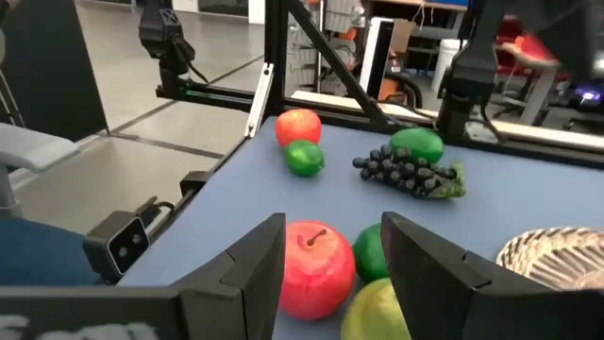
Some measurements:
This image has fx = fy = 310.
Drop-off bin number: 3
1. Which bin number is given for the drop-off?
The drop-off bin is number 3.
2. Operator here: in the gripper camera, should I jog up or down to aim at the apple at column 315, row 269?
down
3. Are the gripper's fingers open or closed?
Open
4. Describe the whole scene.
A gripper with two dark fingers reaches over a blue-grey table holding red, green and yellowish fruit-like items and a bunch of dark grapes. A woven basket sits at the right side, and a black frame runs along the table's edge. Behind it is a room with a pale floor and various furniture and equipment.
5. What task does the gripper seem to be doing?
Reaching for or picking up fruit
